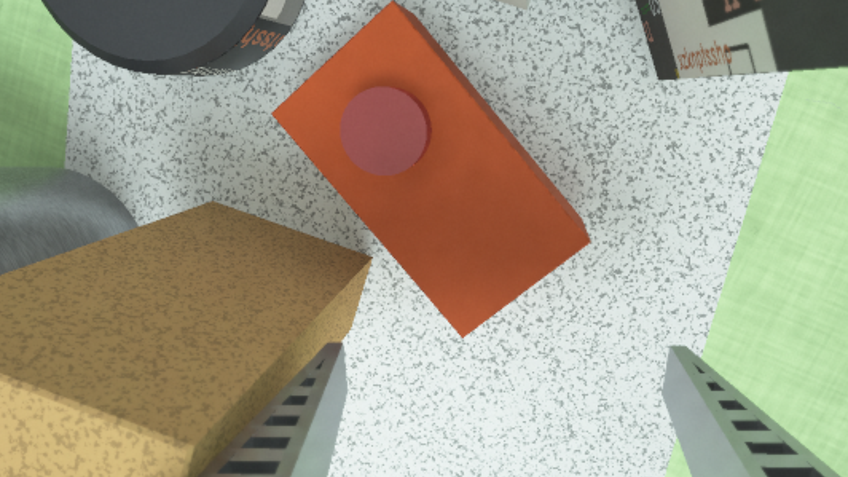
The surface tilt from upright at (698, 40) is 0°.
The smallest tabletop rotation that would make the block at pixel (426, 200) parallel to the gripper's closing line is 50°.
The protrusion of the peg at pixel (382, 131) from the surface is 0.9 cm.
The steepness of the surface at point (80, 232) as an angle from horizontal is 86°.
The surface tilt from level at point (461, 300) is 0°.
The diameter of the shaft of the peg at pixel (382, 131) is 2.6 cm.
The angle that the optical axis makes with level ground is 72°.
